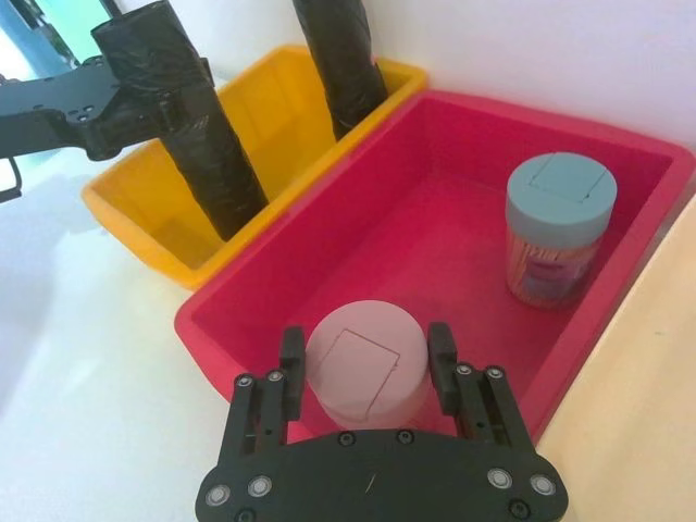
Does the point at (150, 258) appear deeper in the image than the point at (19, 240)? no
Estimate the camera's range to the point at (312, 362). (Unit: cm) 17.0 centimetres
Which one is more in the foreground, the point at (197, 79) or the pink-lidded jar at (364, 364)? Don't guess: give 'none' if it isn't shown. the pink-lidded jar at (364, 364)
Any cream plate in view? no
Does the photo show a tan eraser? no
